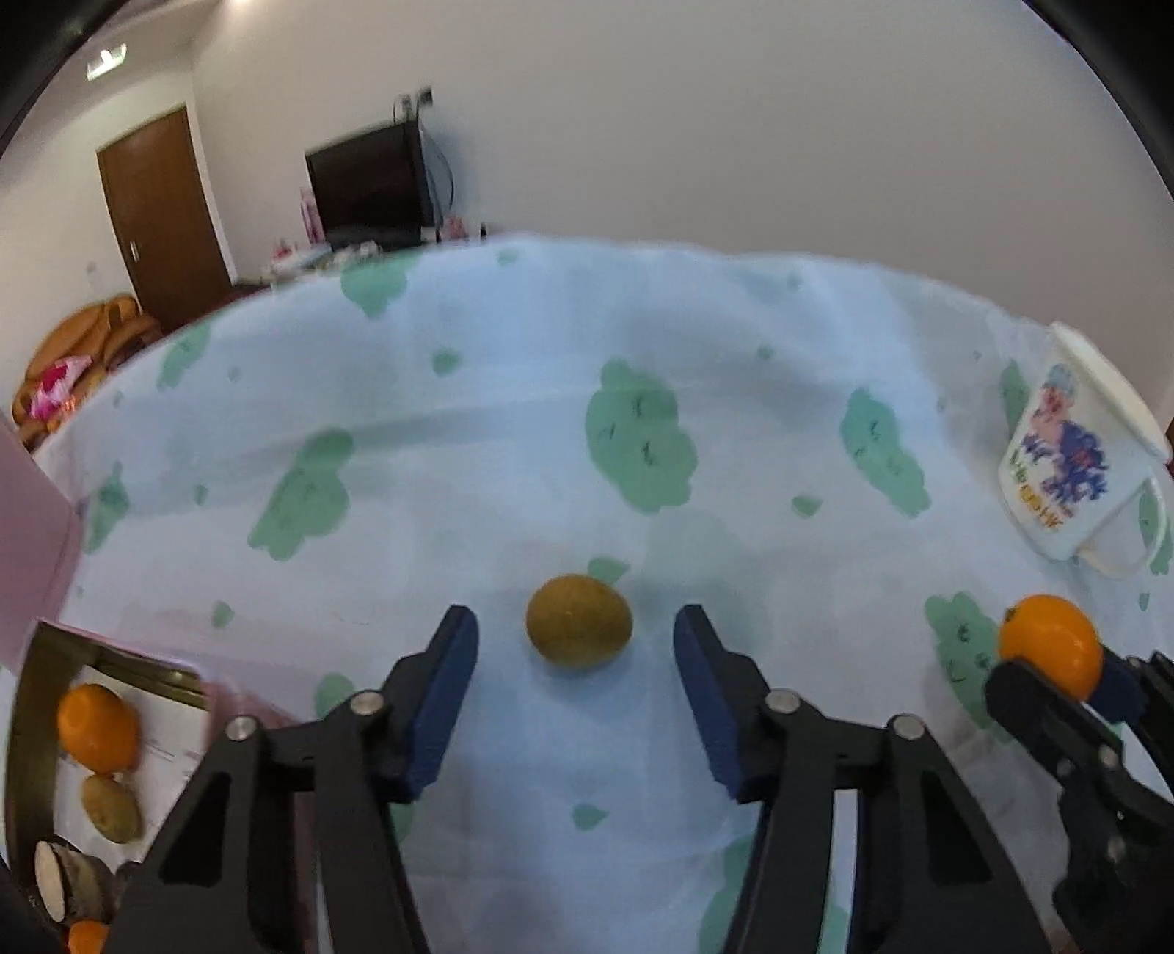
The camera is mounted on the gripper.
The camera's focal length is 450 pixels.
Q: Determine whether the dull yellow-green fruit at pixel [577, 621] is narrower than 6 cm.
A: Yes
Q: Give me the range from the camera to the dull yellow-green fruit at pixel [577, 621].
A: 0.114 m
